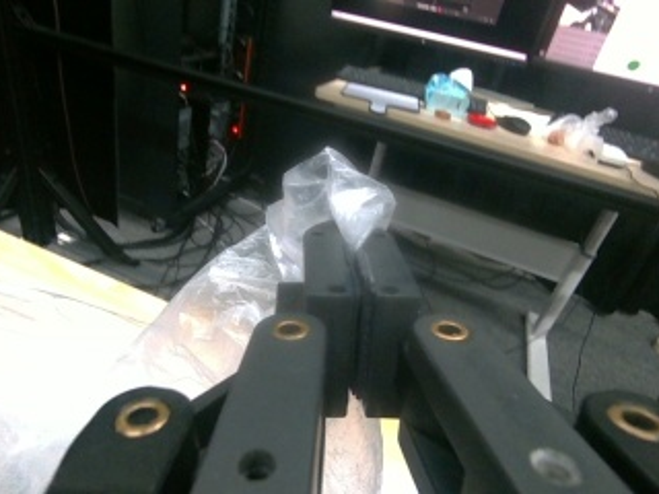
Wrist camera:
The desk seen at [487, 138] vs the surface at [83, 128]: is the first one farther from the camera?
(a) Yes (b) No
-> (b) No
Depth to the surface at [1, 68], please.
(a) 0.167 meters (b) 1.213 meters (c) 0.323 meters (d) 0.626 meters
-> (b) 1.213 meters
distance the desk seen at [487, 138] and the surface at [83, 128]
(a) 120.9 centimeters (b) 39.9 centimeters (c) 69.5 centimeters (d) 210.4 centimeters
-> (a) 120.9 centimeters
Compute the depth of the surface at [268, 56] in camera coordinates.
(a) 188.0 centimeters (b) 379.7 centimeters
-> (a) 188.0 centimeters
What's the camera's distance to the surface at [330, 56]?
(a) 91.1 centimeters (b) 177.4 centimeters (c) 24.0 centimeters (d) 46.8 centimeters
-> (b) 177.4 centimeters
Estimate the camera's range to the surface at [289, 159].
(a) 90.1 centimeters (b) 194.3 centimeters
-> (b) 194.3 centimeters
